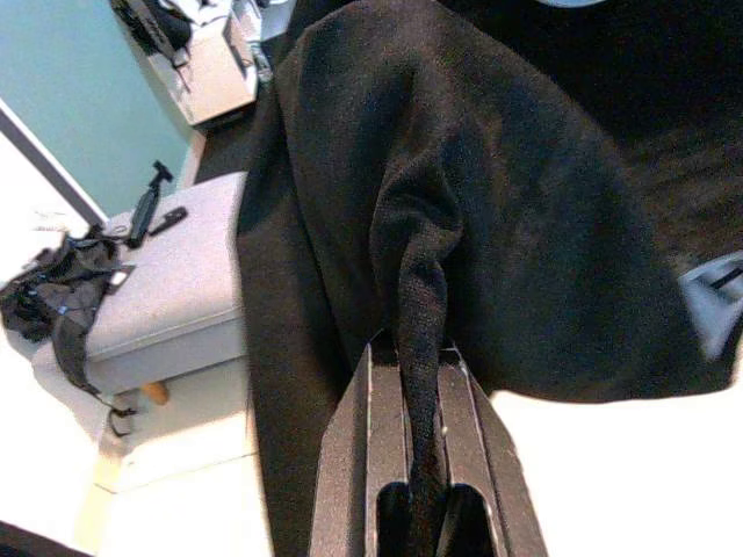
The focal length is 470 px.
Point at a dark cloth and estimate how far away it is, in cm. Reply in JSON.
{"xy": [434, 196], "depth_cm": 9.4}
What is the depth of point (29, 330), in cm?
95.4
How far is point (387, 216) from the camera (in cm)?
9.3
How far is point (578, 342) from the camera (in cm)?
11.3
